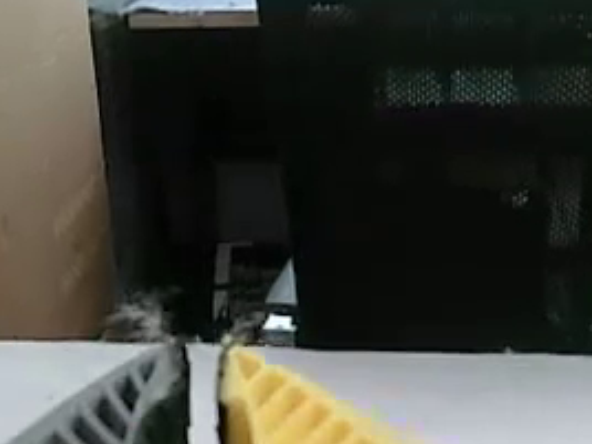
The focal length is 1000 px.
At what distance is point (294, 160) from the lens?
75.5 centimetres

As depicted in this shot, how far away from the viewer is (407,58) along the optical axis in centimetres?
71.0

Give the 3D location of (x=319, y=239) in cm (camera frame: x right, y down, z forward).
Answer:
(1.8, 1.4, 77.7)

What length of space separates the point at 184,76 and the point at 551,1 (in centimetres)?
112.4

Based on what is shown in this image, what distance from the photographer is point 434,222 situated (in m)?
0.77

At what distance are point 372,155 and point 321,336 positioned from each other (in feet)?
0.52

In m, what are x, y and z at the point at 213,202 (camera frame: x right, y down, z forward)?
(-0.151, -0.036, 1.810)

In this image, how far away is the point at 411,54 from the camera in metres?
0.71

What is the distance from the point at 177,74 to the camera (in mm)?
1732

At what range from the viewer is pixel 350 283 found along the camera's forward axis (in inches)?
30.99

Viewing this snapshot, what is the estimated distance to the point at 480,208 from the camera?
757 mm

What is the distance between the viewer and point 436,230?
0.77 meters

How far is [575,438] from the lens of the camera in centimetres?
48.2

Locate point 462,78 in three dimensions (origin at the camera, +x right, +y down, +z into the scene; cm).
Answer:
(11.9, -10.3, 71.5)

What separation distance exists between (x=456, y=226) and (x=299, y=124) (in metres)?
0.14
